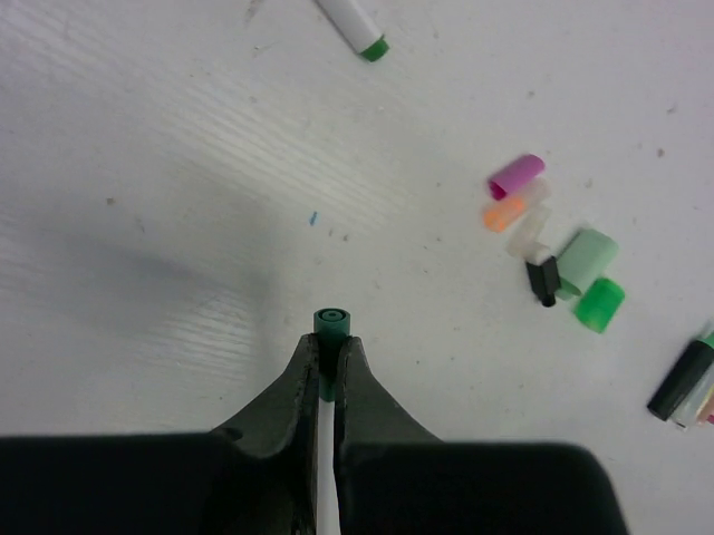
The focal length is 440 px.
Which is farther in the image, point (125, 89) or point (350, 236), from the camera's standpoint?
point (350, 236)

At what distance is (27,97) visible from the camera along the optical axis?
0.450 ft

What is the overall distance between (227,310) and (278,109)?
8.5 centimetres

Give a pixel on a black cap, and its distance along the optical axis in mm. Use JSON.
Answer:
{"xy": [543, 282], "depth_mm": 253}

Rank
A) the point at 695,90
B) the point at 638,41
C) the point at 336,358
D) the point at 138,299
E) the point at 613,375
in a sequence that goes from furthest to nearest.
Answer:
1. the point at 613,375
2. the point at 695,90
3. the point at 638,41
4. the point at 138,299
5. the point at 336,358

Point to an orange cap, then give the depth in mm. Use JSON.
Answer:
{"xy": [504, 215], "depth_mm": 230}

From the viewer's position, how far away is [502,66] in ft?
0.70

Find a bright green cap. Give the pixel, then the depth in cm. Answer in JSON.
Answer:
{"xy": [599, 304], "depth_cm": 28.5}

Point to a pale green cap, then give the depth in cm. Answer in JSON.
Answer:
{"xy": [588, 260], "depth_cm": 26.0}

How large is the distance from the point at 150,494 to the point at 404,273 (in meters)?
0.19

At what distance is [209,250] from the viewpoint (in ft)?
0.57

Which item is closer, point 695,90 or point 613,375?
point 695,90

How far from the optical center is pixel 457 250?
0.23 meters

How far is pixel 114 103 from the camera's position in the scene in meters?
0.15

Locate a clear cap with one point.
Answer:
(530, 233)

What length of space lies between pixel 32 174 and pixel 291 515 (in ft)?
0.49

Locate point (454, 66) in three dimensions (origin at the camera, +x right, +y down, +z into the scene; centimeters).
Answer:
(4.2, -9.6, 20.2)

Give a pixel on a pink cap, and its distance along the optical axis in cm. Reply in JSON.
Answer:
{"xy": [515, 174], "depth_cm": 22.7}

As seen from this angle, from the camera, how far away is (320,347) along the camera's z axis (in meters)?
0.13

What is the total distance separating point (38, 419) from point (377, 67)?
0.640 feet

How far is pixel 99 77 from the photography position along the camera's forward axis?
0.473ft

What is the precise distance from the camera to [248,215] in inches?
7.01

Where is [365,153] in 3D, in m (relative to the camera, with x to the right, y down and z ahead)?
(0.001, -0.052, 0.194)
